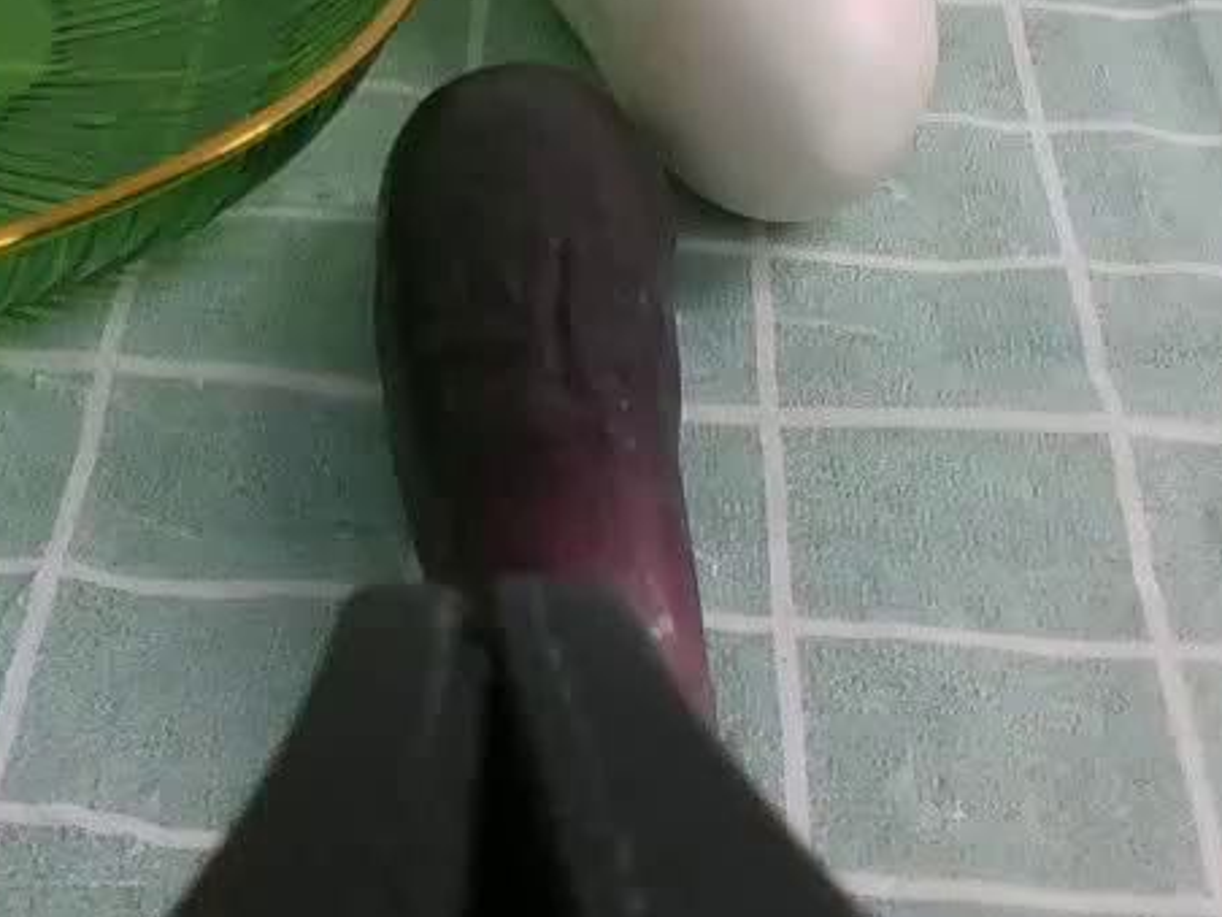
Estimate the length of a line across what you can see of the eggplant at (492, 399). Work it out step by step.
Real span ~ 3.8 cm
Edges: (389, 405), (680, 389)
Apparent span = sqrt((680 - 389)**2 + (405 - 389)**2) = 291 px
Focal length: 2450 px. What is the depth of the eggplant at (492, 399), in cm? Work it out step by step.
Distance from the camera = focal length * real span / apparent span = 2450 * 3.8 / 291 = 32.0 cm
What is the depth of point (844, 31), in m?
0.364
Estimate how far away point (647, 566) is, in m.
0.285
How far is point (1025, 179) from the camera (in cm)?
40.3
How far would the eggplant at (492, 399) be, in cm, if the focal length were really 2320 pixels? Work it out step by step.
Distance from the camera = focal length * real span / apparent span = 2320 * 3.8 / 291 = 30.3 cm
